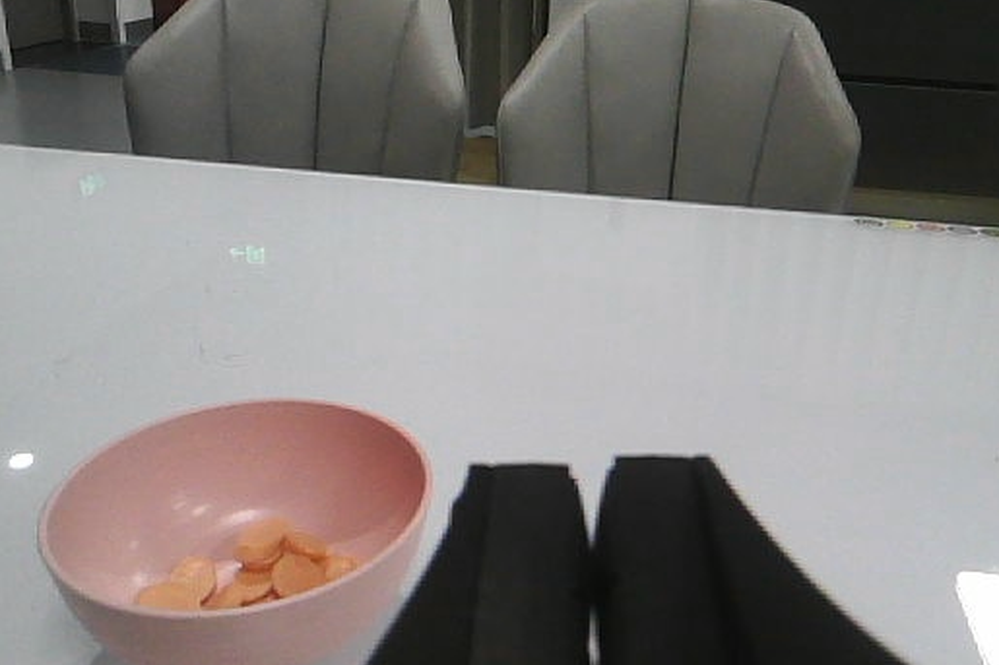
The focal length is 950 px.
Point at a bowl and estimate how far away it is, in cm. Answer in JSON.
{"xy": [175, 487], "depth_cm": 39.8}
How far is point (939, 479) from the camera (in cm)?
49.1
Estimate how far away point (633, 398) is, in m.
0.553
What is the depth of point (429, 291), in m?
0.681
